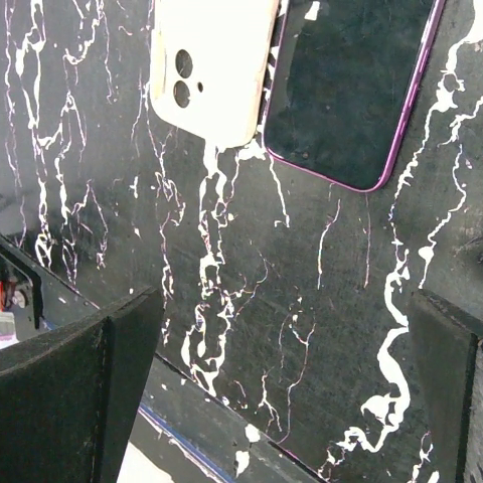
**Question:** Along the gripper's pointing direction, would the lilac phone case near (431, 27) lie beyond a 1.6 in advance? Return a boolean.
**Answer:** true

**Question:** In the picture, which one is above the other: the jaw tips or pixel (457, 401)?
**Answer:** The jaw tips appear above pixel (457, 401) in the picture.

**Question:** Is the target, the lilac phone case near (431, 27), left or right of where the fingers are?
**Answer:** The lilac phone case near (431, 27) lies to the gripper's right.

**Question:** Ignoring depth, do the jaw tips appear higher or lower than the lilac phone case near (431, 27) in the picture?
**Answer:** In the picture, the jaw tips appear lower than the lilac phone case near (431, 27).

